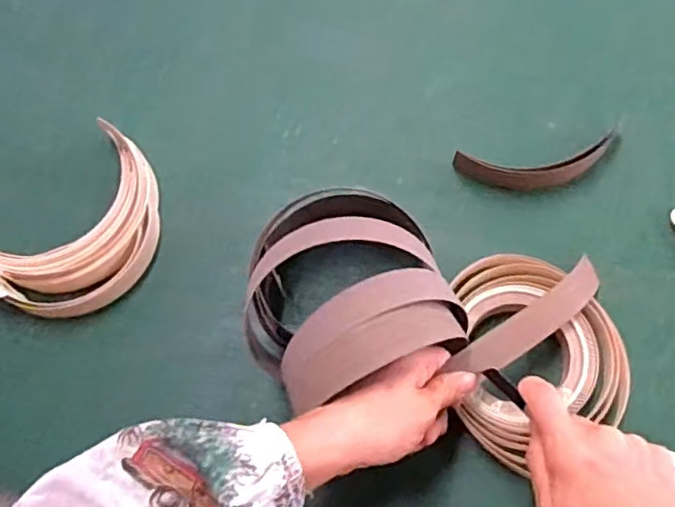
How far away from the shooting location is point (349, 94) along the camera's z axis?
612 millimetres

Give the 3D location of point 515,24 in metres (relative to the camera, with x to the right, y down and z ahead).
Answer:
(0.181, -0.233, 0.628)

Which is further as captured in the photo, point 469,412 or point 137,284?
point 137,284

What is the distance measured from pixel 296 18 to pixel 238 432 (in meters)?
0.464

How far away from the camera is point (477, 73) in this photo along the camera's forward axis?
599 mm

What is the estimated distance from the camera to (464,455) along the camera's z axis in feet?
1.467

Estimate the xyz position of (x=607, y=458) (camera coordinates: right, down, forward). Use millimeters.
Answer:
(145, 110, 331)

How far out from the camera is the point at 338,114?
0.605 metres

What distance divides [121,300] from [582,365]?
0.375 meters

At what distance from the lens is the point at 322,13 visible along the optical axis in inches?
25.99

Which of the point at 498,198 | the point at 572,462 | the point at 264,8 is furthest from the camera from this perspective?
the point at 264,8

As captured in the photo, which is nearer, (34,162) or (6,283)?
(6,283)

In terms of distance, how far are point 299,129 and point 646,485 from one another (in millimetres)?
419

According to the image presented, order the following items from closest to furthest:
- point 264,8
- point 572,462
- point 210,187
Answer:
point 572,462 → point 210,187 → point 264,8

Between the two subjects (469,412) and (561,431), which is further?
(469,412)

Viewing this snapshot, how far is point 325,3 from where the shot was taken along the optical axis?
26.15 inches

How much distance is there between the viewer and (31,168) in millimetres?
603

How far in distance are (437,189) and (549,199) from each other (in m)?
0.095

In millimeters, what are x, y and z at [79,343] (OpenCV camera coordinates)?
(-212, 74, 538)

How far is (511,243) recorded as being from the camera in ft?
1.693

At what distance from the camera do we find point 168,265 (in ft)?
1.833

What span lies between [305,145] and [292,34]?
0.139 meters

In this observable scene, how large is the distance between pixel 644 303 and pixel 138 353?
1.345 feet
